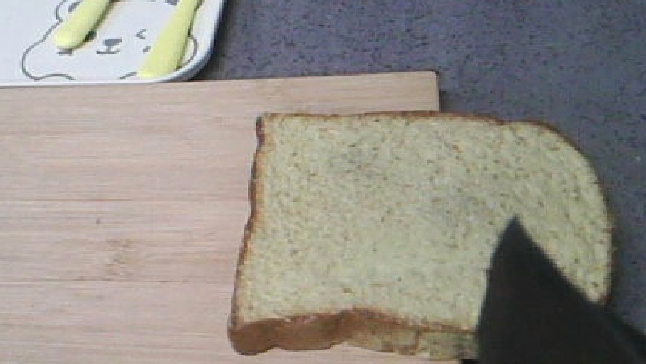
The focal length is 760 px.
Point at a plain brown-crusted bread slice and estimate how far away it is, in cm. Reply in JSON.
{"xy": [381, 212], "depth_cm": 31.1}
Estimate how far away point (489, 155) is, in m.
0.322
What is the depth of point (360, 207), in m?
0.315
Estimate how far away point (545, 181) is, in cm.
30.8
